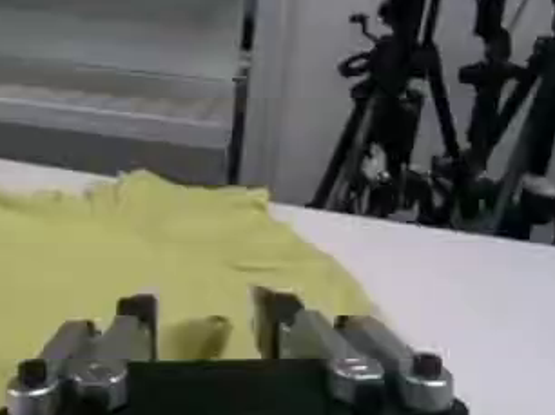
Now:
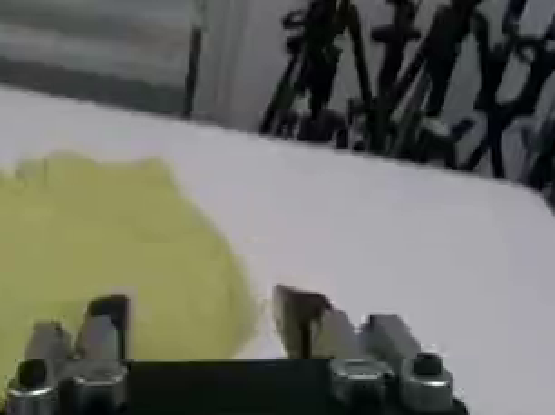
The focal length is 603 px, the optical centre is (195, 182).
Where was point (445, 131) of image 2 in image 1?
[553, 191]
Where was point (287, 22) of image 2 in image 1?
[346, 69]
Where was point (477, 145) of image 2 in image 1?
out of view
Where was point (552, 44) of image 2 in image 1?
out of view
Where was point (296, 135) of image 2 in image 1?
[365, 204]
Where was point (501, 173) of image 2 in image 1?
out of view
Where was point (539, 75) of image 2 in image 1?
out of view
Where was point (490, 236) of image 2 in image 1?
out of view
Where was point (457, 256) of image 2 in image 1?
out of view
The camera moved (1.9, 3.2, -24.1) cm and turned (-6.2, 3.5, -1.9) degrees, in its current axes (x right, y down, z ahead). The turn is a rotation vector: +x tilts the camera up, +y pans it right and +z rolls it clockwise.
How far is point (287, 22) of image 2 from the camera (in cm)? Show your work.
Same point in image 1: (346, 69)
Lens distortion: small
Corrected for the turn = (346, 69) rotated by (6.2, -3.5, 1.9) degrees = (316, 6)
Shift in x = 316 - 287 = 29 px
Pixels from centre = 316 - 195 = 121 px
Depth = (focal length * move right - pixels from centre * move ahead) / shift = (603 * 1.9 - 121 * (-24.1)) / 29 = (1145.7 - (-2916.1)) / 29 = 4061.8 / 29 = 140.1 cm
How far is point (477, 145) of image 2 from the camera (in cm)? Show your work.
Same point in image 1: out of view, so can't triangulate
Depth ~ 149.2 cm
